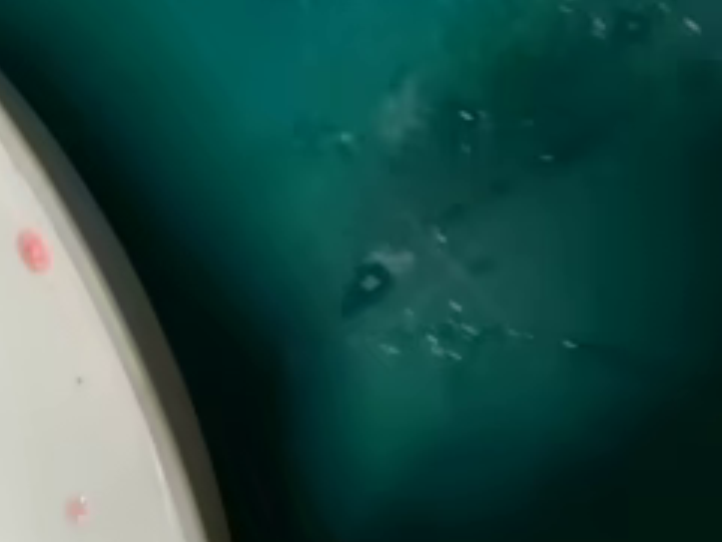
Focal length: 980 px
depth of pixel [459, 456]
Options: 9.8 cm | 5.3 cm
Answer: 9.8 cm
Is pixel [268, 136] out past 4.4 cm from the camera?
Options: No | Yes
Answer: Yes
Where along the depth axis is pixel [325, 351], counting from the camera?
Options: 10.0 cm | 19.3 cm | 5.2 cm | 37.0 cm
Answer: 10.0 cm
